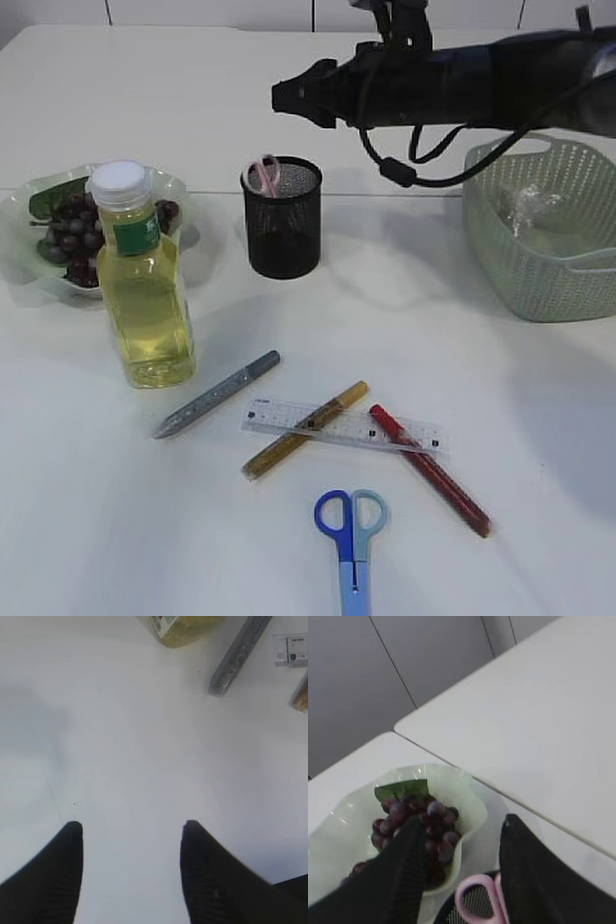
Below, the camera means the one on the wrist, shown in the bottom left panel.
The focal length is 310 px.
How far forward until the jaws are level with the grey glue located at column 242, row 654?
215 mm.
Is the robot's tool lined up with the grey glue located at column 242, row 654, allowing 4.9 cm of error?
nope
